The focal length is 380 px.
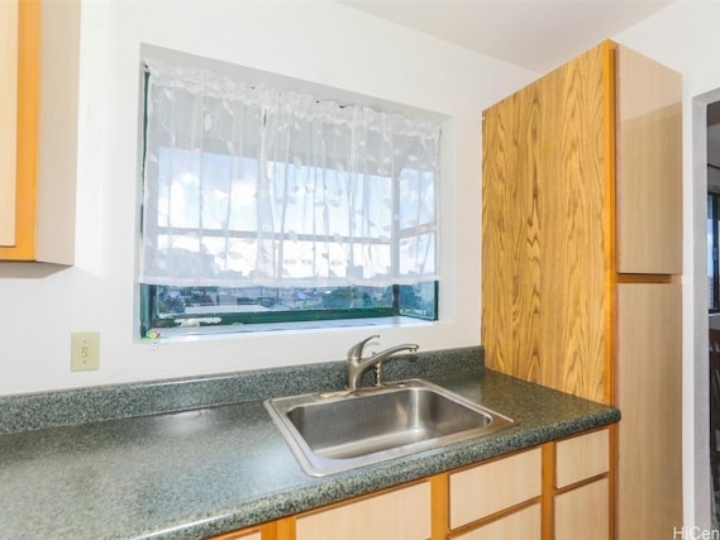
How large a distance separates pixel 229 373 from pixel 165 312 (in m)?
0.37

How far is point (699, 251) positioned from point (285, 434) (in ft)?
5.62

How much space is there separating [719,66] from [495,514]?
1.79m

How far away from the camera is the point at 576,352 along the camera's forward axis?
1375 mm

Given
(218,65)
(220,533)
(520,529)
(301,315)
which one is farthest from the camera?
(301,315)

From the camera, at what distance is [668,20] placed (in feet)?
5.08

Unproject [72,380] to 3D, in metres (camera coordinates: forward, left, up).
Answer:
(1.18, 0.87, -0.33)

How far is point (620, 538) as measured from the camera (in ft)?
4.17

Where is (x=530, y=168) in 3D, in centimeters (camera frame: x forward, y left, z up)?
(157, -72, 42)

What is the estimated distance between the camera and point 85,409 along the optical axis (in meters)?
1.16

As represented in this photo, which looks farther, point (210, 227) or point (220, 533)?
point (210, 227)

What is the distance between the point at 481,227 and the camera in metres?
1.85

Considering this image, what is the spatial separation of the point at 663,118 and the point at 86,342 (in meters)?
2.19

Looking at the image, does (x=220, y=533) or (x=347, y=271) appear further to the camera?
(x=347, y=271)

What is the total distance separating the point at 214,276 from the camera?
141 centimetres

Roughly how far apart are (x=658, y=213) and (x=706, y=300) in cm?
45

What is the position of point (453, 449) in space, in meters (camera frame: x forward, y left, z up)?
(0.97, -0.24, -0.46)

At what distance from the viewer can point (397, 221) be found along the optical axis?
5.73 ft

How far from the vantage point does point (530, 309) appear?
1.56 meters

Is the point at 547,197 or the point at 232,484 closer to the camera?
the point at 232,484

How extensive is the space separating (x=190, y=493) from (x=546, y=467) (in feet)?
3.21

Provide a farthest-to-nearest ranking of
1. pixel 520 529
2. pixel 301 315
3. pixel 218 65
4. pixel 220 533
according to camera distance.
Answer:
1. pixel 301 315
2. pixel 218 65
3. pixel 520 529
4. pixel 220 533

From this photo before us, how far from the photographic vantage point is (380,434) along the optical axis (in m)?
1.45
